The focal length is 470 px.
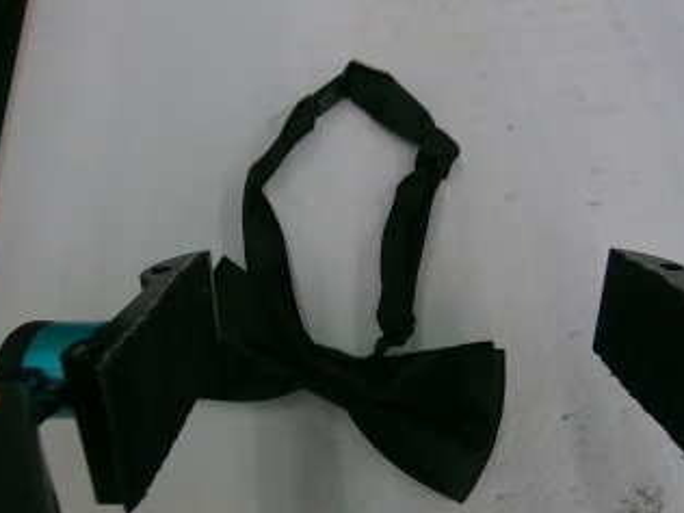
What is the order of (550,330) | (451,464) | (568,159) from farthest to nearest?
(568,159)
(550,330)
(451,464)

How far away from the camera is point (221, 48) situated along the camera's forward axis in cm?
20.1

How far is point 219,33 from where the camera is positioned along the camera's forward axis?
8.02 inches

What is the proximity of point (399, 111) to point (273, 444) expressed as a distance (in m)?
0.13

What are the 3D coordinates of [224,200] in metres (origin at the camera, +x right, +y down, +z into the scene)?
(-0.044, -0.021, 0.176)

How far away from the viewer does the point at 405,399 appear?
0.447ft

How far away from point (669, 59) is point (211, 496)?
9.96 inches

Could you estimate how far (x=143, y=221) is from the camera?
0.17m

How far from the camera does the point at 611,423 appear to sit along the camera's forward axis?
0.495ft

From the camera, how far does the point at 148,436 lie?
7.3 centimetres

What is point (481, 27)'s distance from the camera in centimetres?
20.8

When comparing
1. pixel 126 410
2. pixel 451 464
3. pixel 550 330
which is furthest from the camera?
pixel 550 330

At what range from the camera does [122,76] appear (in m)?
0.20

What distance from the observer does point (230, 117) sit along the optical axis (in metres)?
0.19

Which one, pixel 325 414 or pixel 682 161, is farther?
pixel 682 161

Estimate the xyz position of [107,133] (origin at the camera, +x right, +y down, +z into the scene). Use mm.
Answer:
(-91, -48, 185)

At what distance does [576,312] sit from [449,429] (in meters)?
0.07

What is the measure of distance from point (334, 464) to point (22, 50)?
20.7 centimetres

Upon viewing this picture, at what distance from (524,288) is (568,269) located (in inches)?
0.74

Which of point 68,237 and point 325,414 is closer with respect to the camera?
point 325,414

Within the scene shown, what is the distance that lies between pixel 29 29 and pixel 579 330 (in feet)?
0.83

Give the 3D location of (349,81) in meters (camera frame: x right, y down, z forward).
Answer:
(0.003, -0.070, 0.187)

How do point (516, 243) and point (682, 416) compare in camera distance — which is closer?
point (682, 416)
